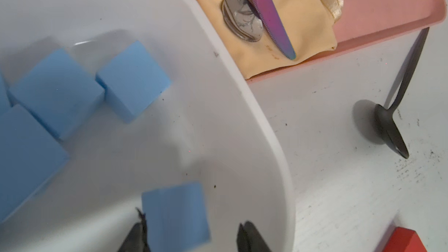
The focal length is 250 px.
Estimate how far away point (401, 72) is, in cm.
28.3
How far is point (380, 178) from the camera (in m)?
0.235
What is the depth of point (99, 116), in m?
0.150
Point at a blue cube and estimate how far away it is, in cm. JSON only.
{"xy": [133, 78], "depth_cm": 13.3}
